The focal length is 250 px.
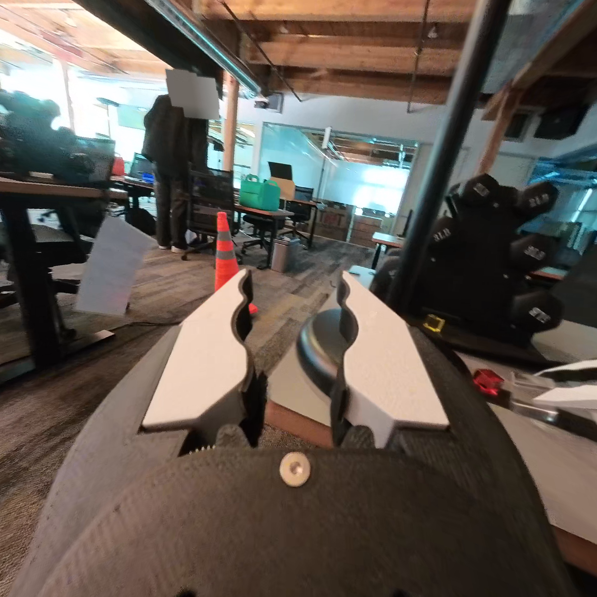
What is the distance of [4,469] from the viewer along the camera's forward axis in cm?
74.1

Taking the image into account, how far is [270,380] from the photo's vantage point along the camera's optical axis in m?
0.290

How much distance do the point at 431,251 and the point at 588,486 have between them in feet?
1.262

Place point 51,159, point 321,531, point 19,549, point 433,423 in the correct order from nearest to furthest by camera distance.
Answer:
point 321,531 → point 433,423 → point 19,549 → point 51,159

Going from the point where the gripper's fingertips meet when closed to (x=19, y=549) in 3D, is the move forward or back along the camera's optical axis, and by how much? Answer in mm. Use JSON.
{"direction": "forward", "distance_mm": 449}

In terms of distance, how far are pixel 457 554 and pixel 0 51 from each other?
336.38 inches

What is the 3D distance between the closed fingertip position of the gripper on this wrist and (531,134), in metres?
7.075

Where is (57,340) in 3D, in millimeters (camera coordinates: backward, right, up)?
(-1109, -1069, -187)

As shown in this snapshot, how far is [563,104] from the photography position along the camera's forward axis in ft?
14.067

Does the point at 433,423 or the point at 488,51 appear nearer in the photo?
the point at 433,423

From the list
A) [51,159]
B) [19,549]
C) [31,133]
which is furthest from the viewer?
[51,159]

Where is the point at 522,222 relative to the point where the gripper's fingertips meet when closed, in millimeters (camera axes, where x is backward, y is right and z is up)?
(-291, 397, 119)

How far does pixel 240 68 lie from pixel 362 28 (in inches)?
81.25

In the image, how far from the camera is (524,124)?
472.5 cm

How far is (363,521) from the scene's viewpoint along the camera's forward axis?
0.142 feet

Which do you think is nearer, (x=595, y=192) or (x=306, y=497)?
(x=306, y=497)

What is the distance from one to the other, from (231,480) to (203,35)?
533.4 cm

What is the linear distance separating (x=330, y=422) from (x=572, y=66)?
571.4 cm

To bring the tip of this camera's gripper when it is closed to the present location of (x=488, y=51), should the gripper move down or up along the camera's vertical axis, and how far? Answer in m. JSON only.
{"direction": "up", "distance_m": 0.213}

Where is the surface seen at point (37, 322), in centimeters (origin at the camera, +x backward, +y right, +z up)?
(-102.8, -107.1, -9.8)

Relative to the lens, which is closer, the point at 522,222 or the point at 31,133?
the point at 522,222

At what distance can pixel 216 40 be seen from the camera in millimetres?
3742

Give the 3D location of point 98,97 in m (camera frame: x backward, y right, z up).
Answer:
(-4.996, -3.997, 4.009)

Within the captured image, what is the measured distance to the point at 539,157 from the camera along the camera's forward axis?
4.828m

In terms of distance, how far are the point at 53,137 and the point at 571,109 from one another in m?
6.955

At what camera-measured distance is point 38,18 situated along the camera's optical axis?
182.76 inches

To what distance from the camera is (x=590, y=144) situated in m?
3.863
